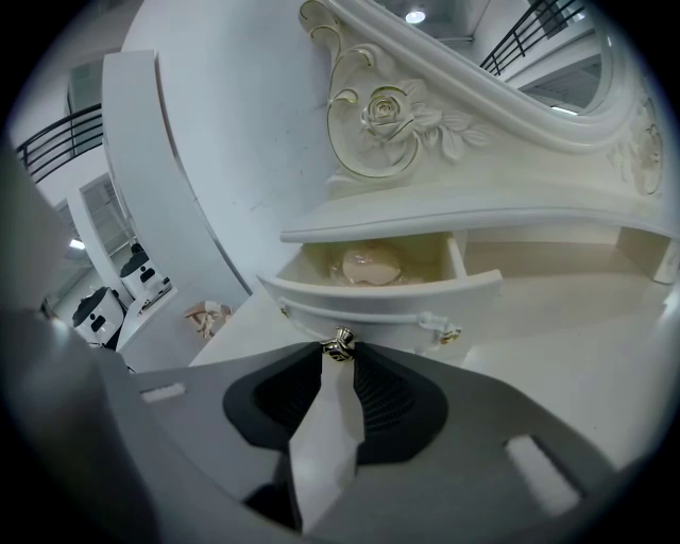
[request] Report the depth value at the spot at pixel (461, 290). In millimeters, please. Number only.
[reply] 82
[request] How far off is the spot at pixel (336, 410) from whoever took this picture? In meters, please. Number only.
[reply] 0.108
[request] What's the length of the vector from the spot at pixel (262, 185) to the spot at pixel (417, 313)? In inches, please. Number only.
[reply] 17.4
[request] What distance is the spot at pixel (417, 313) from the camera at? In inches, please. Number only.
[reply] 3.7
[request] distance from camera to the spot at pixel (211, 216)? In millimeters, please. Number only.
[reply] 550
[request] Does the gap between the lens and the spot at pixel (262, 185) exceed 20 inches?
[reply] No.
